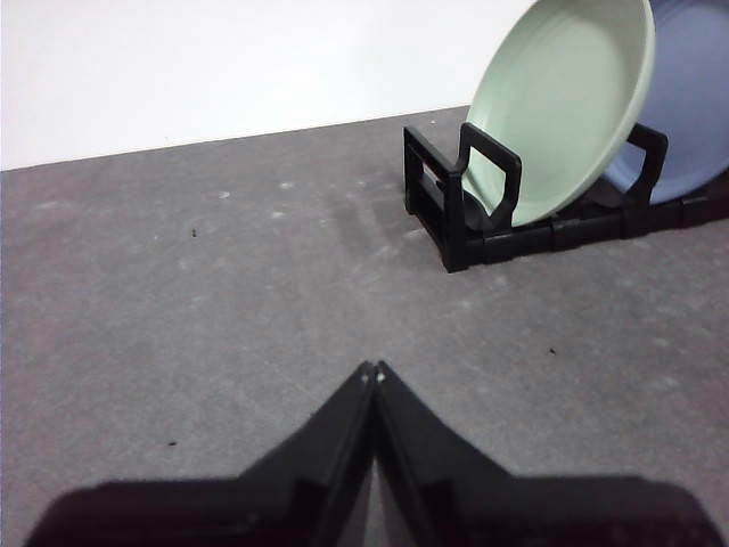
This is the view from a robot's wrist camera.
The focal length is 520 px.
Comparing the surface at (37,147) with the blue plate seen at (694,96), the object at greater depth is the surface at (37,147).
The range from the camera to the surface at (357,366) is 0.307 metres.
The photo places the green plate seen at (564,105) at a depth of 0.401 metres.
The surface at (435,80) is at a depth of 0.746 metres.
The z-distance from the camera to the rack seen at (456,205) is 0.366 metres.
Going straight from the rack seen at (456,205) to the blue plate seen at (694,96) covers 0.224 metres.
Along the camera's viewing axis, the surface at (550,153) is 0.402 metres out.
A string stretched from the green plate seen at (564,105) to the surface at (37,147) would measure 0.625 metres.
